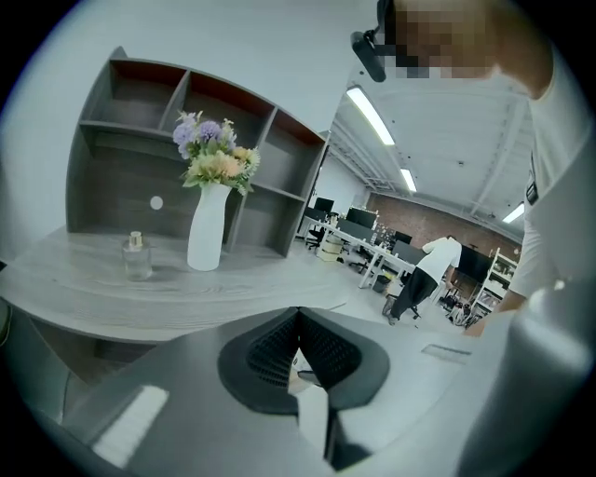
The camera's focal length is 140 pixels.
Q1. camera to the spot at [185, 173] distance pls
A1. 26.6cm from the camera.

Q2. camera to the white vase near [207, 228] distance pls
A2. 31.7cm from the camera.

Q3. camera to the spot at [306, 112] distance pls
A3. 53.9cm from the camera.

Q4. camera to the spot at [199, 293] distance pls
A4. 26.5cm from the camera.

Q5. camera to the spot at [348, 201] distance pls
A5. 471.7cm from the camera.

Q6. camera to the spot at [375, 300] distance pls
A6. 202.6cm from the camera.

